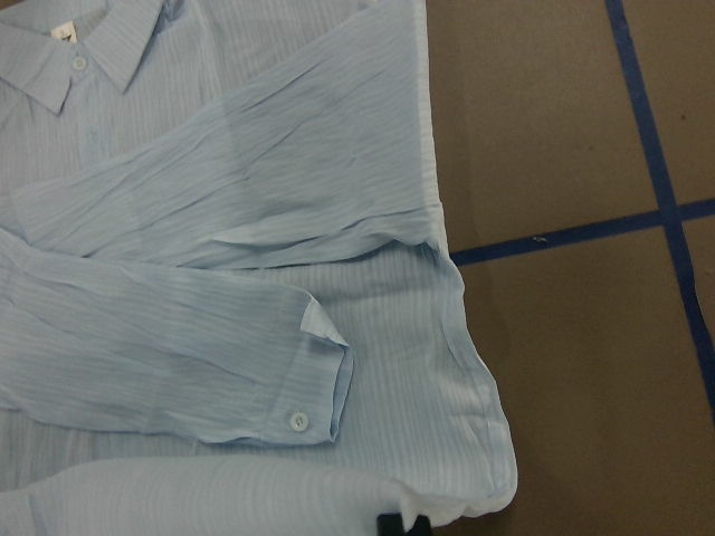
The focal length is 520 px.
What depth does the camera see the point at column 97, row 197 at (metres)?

Depth: 0.420 metres.

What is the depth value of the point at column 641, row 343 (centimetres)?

I'd estimate 30.6 centimetres.

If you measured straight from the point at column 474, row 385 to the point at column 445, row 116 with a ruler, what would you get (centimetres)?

About 18.1 centimetres, straight-line.

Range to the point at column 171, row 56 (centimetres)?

41.9 centimetres.

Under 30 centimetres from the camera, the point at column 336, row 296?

no

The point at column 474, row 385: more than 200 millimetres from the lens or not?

yes

